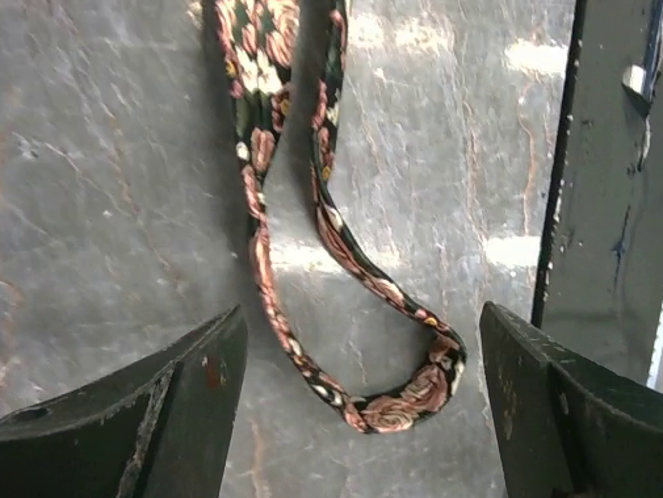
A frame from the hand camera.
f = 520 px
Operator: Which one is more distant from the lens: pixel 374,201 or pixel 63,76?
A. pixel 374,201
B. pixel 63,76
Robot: A. pixel 374,201
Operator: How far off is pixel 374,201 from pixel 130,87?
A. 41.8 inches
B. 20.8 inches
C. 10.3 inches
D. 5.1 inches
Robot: D. 5.1 inches
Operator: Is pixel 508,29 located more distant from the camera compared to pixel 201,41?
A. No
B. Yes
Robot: B. Yes
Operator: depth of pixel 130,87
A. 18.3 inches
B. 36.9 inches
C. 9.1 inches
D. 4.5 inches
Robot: C. 9.1 inches
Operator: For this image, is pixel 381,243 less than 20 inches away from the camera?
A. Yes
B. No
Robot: A. Yes
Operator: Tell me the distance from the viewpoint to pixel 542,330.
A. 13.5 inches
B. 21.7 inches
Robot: A. 13.5 inches
